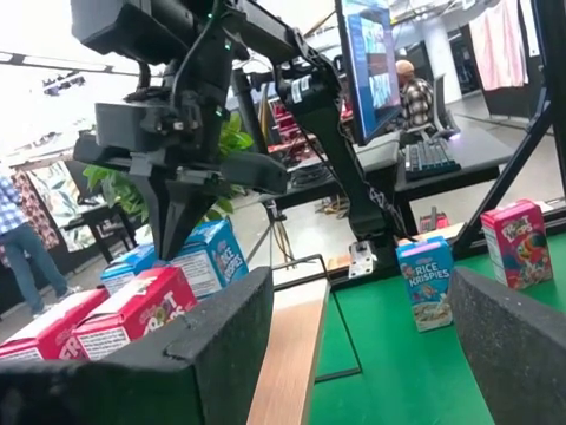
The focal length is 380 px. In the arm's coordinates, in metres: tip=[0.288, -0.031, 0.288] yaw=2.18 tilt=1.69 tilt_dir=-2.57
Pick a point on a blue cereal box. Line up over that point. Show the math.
Blue cereal box: pixel (210, 260)
Where the gripper would land: below the picture
Offset right in the picture ≈ -0.133 m
Offset up in the picture ≈ 0.226 m
Picture right, in the arm's axes = (cos(yaw), sin(yaw)) = (cos(2.18), sin(2.18)) = (-0.572, 0.820)
Picture up, in the arm's axes = (-sin(yaw), cos(yaw)) = (-0.820, -0.572)
Move = offset right * picture right + offset up * picture up = -0.133 * (-0.572, 0.820) + 0.226 * (-0.820, -0.572) = (-0.109, -0.238) m
New position = tip + move = (0.288, -0.031) + (-0.109, -0.238) = (0.179, -0.269) m
Distance to move = sqrt((-0.109)^2 + (-0.238)^2) = 0.262 m
Lined up before moving (within 0.02 m)? 0.262 >= 0.02, so no
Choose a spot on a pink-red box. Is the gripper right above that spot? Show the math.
Pink-red box: pixel (155, 296)
Where the gripper would land: below the picture
Offset right in the picture ≈ -0.142 m
Offset up in the picture ≈ 0.138 m
Picture right, in the arm's axes = (cos(yaw), sin(yaw)) = (cos(2.18), sin(2.18)) = (-0.572, 0.820)
Picture up, in the arm's axes = (-sin(yaw), cos(yaw)) = (-0.820, -0.572)
Move = offset right * picture right + offset up * picture up = -0.142 * (-0.572, 0.820) + 0.138 * (-0.820, -0.572) = (-0.032, -0.195) m
New position = tip + move = (0.288, -0.031) + (-0.032, -0.195) = (0.256, -0.226) m
Distance to move = sqrt((-0.032)^2 + (-0.195)^2) = 0.198 m
Lined up (within 0.02 m)? 0.198 >= 0.02, so no
